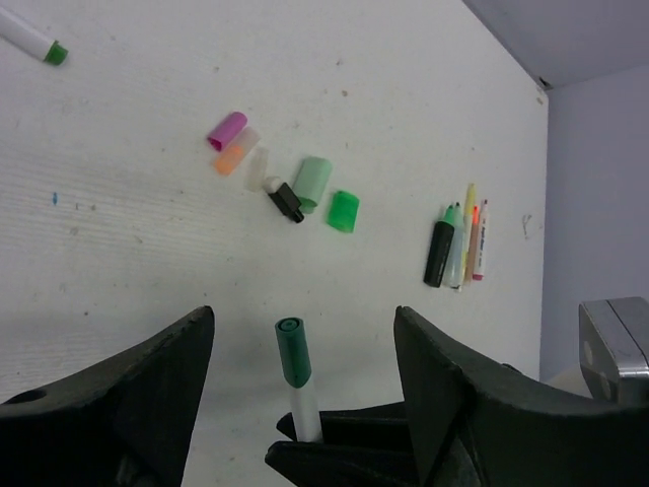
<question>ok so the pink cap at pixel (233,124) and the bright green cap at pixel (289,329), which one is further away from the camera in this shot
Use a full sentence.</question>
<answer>Between the pink cap at pixel (233,124) and the bright green cap at pixel (289,329), the more distant from the lens is the pink cap.</answer>
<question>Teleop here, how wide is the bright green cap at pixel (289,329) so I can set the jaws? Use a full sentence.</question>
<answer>To fit around the bright green cap at pixel (289,329), the fingers should spread 1.2 cm.</answer>
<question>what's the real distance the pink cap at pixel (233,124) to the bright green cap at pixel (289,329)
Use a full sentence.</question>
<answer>The direct distance between the pink cap at pixel (233,124) and the bright green cap at pixel (289,329) works out to 16.7 cm.</answer>
